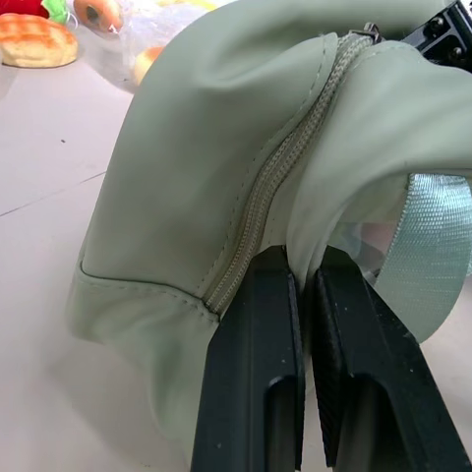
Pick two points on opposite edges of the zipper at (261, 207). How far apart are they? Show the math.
Physical span: about 8.7 cm
Opposite edges: (206, 304), (362, 31)
Span in pixels = sqrt((362 - 206)^2 + (304 - 31)^2) = 314 px
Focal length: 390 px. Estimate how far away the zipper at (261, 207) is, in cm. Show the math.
Distance = focal length * physical span / span in pixels = 390 * 8.7 / 314 = 10.8 cm
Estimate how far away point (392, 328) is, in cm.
6.6
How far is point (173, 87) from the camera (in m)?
0.099
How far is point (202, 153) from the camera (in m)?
0.101
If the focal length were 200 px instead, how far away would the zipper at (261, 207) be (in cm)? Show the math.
Distance = focal length * physical span / span in pixels = 200 * 8.7 / 314 = 5.5 cm
